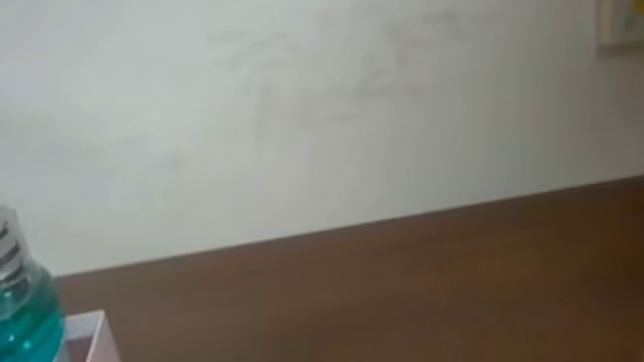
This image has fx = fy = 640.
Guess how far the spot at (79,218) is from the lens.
Roughly 62.4 cm from the viewpoint.

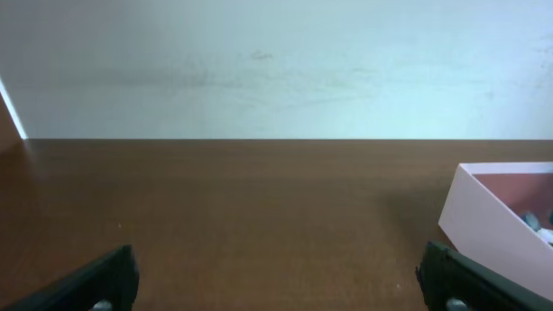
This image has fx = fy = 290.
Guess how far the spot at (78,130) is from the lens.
Roughly 63.9 cm from the viewpoint.

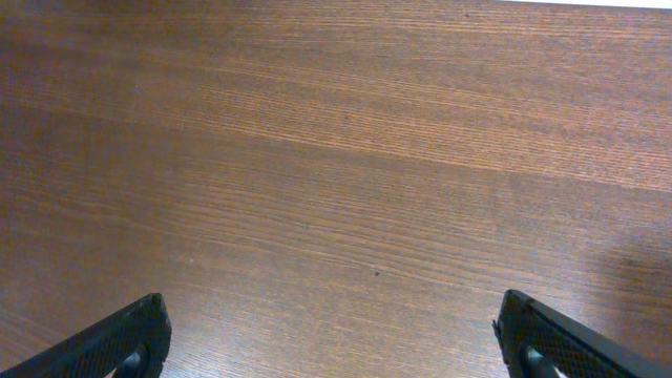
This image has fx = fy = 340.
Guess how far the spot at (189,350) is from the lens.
Roughly 32.6 cm from the viewpoint.

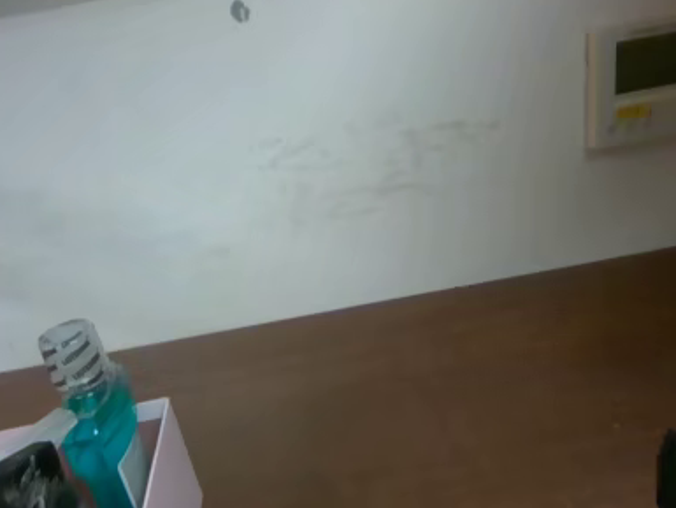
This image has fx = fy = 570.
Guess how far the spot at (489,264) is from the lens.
Roughly 67.4 cm from the viewpoint.

